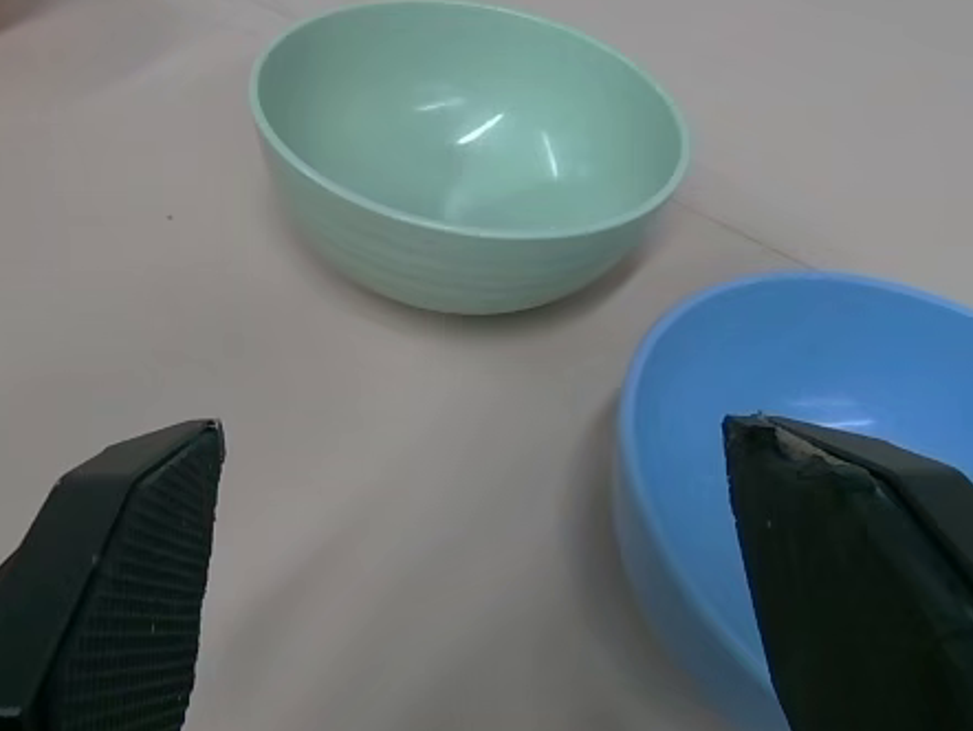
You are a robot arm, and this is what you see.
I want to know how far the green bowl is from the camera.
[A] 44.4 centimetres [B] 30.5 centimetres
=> B
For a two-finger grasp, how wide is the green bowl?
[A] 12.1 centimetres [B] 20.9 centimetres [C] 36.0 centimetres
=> A
